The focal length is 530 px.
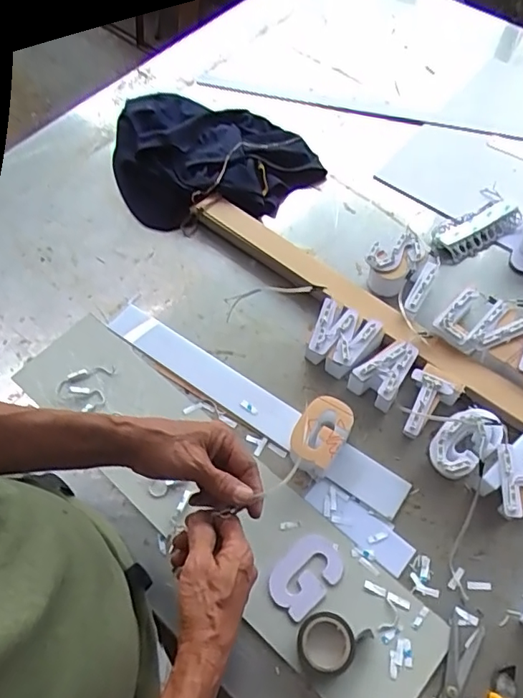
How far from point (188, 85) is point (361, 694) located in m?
0.987

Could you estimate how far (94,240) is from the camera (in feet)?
2.705

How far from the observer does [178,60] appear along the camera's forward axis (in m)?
1.087

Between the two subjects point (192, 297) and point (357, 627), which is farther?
point (192, 297)

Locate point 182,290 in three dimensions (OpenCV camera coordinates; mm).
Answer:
(-116, -86, 779)

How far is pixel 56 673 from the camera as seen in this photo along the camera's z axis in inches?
13.43

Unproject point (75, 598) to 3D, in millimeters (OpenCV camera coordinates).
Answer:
(-132, 178, 377)

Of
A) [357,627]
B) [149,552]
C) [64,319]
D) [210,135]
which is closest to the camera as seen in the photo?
[357,627]

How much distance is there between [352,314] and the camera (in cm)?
69.5

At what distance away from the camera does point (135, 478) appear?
0.638 meters

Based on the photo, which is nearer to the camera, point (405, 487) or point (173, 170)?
point (405, 487)

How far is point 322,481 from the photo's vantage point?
2.068 ft

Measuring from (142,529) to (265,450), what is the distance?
172 mm

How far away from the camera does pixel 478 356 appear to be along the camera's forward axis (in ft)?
2.220

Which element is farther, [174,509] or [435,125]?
[435,125]

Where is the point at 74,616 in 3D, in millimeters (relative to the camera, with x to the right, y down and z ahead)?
(-131, 187, 371)

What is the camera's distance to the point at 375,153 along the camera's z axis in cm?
89.5

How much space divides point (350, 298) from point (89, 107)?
0.633 m

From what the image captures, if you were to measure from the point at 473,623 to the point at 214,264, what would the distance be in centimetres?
56.5

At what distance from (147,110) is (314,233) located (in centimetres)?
33.9

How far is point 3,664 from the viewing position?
0.947ft

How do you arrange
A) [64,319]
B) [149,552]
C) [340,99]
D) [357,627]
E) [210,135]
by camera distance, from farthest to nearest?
[340,99] → [210,135] → [64,319] → [149,552] → [357,627]

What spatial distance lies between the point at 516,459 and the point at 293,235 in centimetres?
45.4
